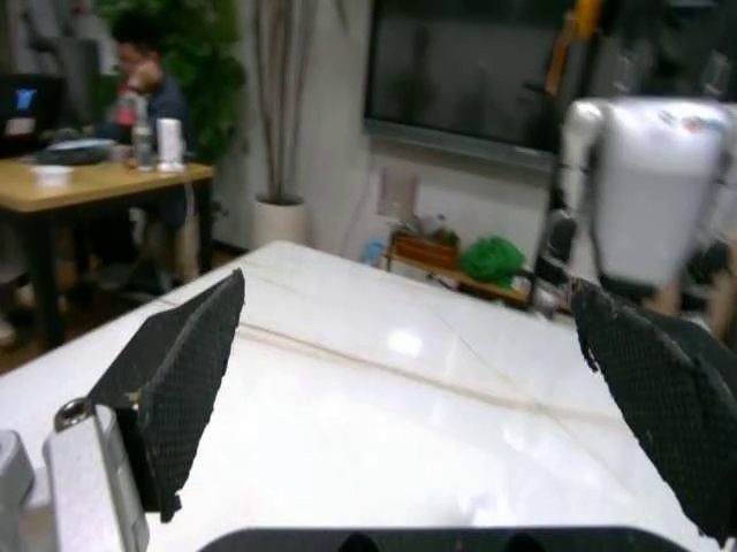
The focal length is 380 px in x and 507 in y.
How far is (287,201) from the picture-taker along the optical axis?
257.6cm

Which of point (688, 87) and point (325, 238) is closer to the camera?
point (688, 87)

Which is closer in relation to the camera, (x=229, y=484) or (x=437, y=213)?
(x=229, y=484)

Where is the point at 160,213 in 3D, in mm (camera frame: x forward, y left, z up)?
(2070, 1144, 287)

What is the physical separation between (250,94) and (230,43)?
366mm

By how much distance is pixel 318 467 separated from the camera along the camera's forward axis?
0.420 meters

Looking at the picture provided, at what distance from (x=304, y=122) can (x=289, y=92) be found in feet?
0.583

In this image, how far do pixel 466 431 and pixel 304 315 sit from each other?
32.8 cm

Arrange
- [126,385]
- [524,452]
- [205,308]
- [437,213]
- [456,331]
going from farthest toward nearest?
1. [437,213]
2. [456,331]
3. [524,452]
4. [205,308]
5. [126,385]

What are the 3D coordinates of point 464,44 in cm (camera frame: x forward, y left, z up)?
(203.4, -54.9, 98.1)

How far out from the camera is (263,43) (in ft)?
7.730

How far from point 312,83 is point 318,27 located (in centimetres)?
26.6

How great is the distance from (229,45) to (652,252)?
97.59 inches

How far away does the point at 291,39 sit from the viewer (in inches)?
96.48

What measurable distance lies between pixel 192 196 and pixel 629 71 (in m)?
1.576

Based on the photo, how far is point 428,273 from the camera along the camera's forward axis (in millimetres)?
2098

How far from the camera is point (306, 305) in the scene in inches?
28.34

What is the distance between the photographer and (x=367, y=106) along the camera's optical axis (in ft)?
7.569

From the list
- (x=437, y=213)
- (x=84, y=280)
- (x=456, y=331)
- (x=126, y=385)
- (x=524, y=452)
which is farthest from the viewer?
(x=437, y=213)

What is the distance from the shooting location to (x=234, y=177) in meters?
2.946

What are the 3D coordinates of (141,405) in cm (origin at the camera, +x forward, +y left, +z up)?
(6.8, 4.1, -1.7)

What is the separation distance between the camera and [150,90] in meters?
1.838

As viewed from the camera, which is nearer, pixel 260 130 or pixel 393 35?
pixel 393 35
